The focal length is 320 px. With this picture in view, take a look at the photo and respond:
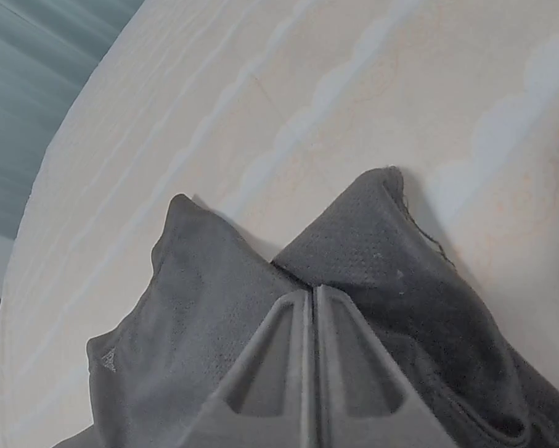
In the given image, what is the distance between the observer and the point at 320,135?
0.450 feet

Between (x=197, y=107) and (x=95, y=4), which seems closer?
(x=197, y=107)

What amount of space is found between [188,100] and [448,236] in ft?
0.760

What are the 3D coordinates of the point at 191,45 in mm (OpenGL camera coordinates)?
(-99, 185, -301)

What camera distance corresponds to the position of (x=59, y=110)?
4.719 feet

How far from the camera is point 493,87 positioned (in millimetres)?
86

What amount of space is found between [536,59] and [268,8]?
197 mm

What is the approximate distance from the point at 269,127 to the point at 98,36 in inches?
60.48

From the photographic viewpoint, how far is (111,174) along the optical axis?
35.1cm

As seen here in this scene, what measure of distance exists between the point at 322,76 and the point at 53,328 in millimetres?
429

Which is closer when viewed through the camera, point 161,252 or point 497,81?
point 497,81

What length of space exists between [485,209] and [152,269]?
0.640ft

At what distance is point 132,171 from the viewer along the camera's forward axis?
29.9cm

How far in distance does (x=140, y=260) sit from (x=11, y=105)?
5.896 ft

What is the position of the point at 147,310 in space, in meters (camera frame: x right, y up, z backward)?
(-0.075, -0.052, -0.184)

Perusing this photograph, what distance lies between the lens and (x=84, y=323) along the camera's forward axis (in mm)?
285

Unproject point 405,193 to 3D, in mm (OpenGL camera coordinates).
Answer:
(42, 9, -103)

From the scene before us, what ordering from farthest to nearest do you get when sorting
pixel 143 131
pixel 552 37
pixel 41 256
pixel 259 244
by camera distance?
pixel 41 256 > pixel 143 131 > pixel 259 244 > pixel 552 37

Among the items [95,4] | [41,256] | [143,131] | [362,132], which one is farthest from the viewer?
[95,4]

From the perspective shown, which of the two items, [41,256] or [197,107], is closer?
[197,107]

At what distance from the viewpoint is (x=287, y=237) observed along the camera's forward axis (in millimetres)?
137

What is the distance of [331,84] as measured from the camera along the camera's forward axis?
13.9 cm

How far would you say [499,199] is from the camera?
0.082 meters
